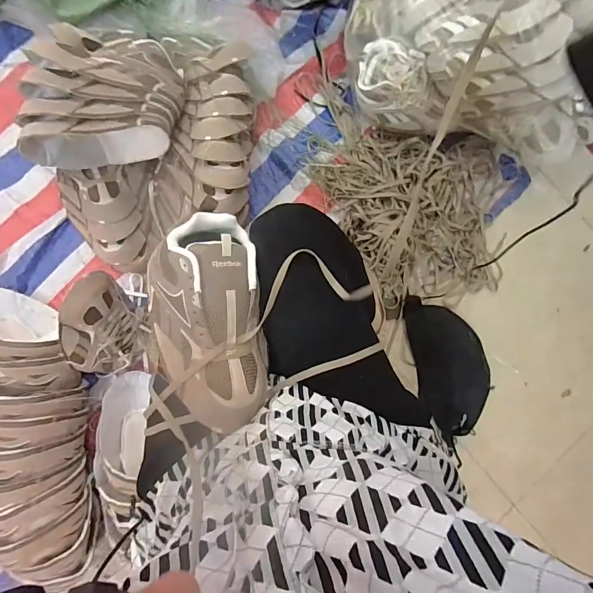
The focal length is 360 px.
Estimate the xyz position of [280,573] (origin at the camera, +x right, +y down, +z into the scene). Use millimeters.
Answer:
(-9, 163, 210)

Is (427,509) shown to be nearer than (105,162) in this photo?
Yes

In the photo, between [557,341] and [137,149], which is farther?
[557,341]

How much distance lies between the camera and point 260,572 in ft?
0.70

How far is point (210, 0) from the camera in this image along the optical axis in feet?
2.53

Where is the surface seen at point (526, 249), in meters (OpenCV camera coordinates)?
(0.527, -0.108, 0.816)

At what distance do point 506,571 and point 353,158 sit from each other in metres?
0.79

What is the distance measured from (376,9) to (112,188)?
25.23 inches

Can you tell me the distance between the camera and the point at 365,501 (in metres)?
0.24

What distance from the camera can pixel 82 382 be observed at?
2.444ft

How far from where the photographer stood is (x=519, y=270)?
833 millimetres

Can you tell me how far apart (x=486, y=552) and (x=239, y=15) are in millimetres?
954

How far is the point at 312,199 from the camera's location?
0.82 metres

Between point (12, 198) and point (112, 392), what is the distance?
1.565 feet

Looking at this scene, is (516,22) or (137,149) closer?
(516,22)

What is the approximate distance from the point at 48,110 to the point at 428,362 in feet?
2.76

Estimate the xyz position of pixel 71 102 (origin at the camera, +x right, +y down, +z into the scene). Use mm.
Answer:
(-350, -302, 554)

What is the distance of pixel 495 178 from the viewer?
34.46 inches

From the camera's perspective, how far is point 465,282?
849 mm

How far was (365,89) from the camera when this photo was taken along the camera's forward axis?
750 millimetres

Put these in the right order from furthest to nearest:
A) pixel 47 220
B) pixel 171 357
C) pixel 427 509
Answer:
1. pixel 47 220
2. pixel 171 357
3. pixel 427 509

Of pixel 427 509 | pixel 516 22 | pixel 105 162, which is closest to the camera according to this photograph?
pixel 427 509

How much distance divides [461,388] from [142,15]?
1.07m
